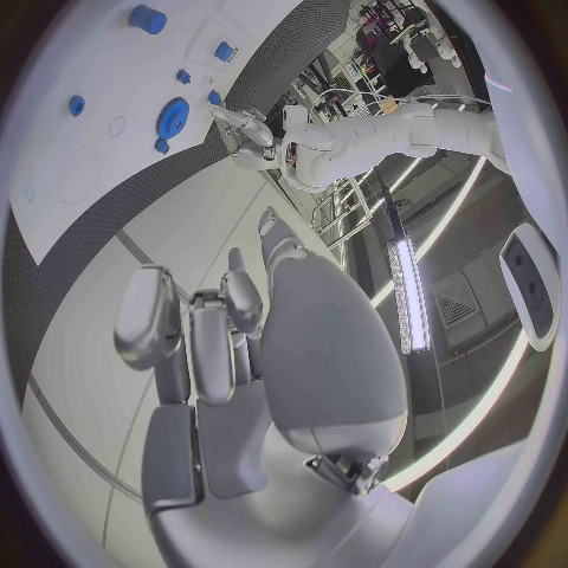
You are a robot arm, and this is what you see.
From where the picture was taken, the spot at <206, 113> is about 25 centimeters away.
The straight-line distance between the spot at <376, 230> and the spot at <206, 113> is 329 centimeters.
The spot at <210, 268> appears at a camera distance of 116 centimeters.
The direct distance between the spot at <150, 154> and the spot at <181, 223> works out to 91 centimeters.
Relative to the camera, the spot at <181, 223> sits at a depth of 97 centimeters.
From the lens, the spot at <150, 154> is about 19 centimeters away.
